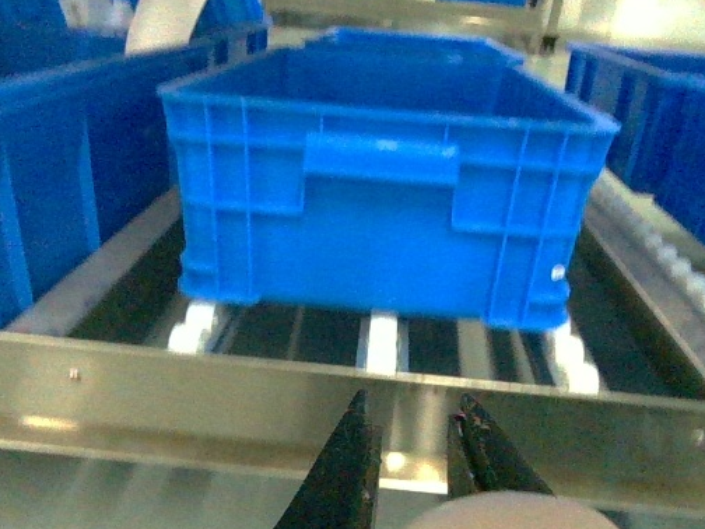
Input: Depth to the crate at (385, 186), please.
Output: The crate at (385, 186) lies at roughly 39.0 cm from the camera.
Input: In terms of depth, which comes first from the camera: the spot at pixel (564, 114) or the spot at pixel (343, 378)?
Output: Between the spot at pixel (564, 114) and the spot at pixel (343, 378), the one that comes first in depth is the spot at pixel (343, 378).
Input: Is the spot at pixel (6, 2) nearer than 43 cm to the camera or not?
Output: no
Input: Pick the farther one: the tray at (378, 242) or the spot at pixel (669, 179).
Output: When the tray at (378, 242) and the spot at pixel (669, 179) are compared by camera distance, the farther is the spot at pixel (669, 179).
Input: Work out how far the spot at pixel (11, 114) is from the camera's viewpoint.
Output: From where the picture was taken, the spot at pixel (11, 114) is about 36.2 cm away.
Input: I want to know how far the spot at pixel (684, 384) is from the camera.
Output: The range from the camera to the spot at pixel (684, 384) is 39.2 cm.
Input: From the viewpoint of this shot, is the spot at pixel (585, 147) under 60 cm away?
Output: yes
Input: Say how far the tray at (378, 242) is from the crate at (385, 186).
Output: A straight line from the tray at (378, 242) to the crate at (385, 186) would be 4.5 cm long.
